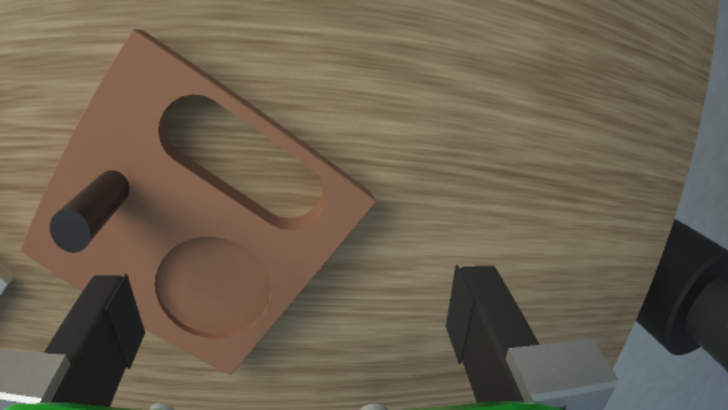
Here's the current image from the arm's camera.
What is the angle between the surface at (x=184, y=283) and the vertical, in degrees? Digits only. 90
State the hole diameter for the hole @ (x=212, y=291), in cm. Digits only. 5
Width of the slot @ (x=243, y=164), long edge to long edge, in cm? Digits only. 3
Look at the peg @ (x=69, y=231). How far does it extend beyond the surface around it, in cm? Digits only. 5
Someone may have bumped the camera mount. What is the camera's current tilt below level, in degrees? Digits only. 67
